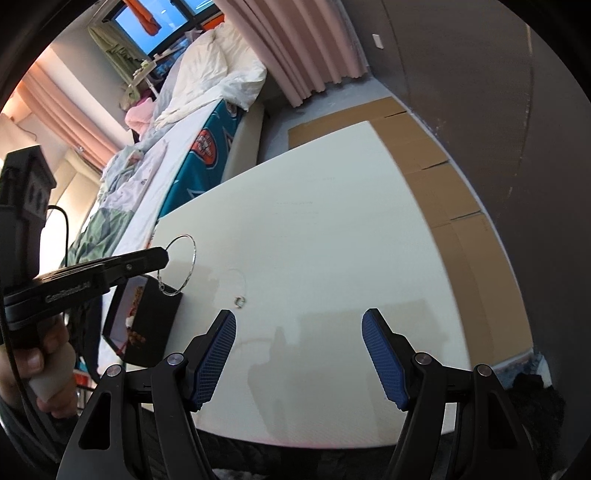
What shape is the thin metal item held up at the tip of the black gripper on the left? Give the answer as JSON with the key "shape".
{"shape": "ring"}
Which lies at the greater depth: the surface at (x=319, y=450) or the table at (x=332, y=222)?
table at (x=332, y=222)
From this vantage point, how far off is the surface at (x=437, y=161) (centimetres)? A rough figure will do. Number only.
73
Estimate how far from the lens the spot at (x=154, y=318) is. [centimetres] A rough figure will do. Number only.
23
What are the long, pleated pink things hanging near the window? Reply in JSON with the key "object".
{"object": "curtains"}
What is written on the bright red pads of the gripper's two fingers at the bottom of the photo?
The pads on the gripper's fingers are blue, not red, and no writing can be seen on them.
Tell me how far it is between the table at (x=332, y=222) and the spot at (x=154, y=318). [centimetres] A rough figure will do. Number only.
24
